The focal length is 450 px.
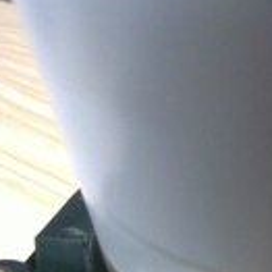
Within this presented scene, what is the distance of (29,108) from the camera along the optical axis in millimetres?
279

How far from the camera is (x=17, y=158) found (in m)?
0.25

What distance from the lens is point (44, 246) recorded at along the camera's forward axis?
7.7 cm

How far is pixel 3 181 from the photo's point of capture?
0.23m
